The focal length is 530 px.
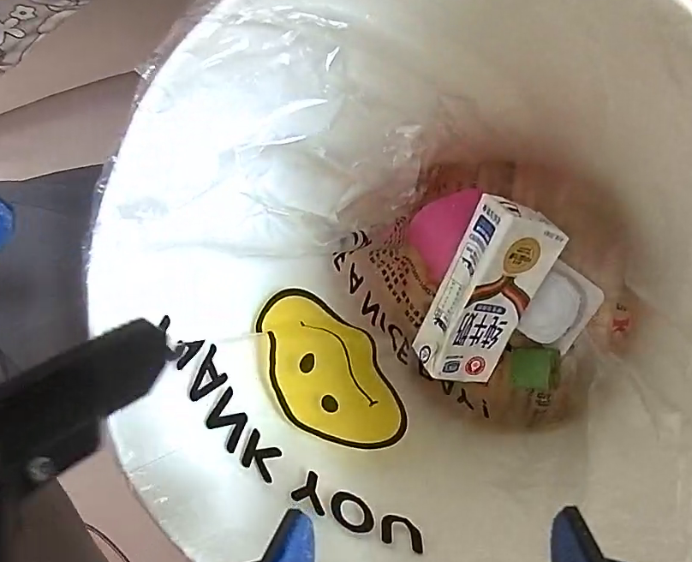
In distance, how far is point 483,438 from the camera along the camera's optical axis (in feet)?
1.021

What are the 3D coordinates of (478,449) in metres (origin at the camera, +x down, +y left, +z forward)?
(0.101, -0.079, 0.298)

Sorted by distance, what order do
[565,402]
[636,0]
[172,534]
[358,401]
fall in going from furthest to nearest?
[565,402]
[358,401]
[172,534]
[636,0]

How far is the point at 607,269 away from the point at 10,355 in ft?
1.217

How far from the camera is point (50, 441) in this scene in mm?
80

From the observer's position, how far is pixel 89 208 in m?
0.317

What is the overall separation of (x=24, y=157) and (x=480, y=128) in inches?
25.77

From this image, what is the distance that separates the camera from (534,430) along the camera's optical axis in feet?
1.058

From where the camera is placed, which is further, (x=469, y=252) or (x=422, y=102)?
(x=469, y=252)

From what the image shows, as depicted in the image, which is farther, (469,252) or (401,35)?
(469,252)

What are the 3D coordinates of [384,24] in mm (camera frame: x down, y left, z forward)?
(-103, -11, 191)

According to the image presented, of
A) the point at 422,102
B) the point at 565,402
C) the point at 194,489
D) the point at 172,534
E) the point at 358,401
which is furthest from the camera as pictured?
the point at 565,402

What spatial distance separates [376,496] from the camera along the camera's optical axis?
24.1cm

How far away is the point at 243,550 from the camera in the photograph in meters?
0.188

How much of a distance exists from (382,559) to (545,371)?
19.3 cm

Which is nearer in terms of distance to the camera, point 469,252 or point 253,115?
point 253,115

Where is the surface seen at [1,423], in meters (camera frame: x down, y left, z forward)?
(0.020, 0.060, 0.074)

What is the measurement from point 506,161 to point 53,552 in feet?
1.087

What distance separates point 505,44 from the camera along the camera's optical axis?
19.9 centimetres

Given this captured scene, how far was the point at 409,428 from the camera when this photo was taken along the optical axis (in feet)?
0.966

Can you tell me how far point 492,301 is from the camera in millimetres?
323

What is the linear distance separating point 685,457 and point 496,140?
0.211 metres

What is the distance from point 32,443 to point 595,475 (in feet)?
0.775
